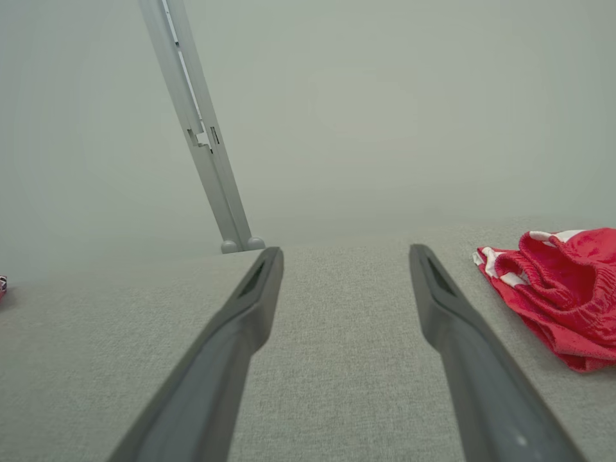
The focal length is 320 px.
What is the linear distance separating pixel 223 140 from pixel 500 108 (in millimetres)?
570

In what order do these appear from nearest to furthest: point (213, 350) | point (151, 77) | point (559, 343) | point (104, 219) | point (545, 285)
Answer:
point (213, 350), point (559, 343), point (545, 285), point (151, 77), point (104, 219)

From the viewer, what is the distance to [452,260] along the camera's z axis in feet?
1.124

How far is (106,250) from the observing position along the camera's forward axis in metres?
0.826

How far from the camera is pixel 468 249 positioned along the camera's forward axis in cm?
36.0

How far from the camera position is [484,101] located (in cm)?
59.2

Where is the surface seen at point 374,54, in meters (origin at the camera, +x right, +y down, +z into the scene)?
(0.123, -0.329, 0.574)

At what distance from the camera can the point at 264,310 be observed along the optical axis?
0.087m

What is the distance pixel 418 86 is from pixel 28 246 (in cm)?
101.0

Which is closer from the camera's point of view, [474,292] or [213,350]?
[213,350]

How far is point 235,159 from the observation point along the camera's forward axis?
2.273ft

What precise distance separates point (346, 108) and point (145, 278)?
1.519ft

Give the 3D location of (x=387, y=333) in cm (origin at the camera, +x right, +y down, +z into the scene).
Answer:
(6.8, 8.8, 26.5)

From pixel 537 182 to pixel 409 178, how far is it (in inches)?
11.42

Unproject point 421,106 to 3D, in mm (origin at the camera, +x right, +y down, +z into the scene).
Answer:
(225, -247, 608)

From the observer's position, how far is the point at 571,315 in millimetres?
201

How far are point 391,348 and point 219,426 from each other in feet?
0.704

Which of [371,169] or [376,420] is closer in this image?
[376,420]

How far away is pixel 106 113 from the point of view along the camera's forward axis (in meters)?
0.668

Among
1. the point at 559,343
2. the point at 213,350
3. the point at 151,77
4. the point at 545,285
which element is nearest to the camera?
the point at 213,350

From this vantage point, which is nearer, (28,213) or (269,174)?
(269,174)

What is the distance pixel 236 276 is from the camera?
1.298 ft

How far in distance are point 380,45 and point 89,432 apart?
659 mm
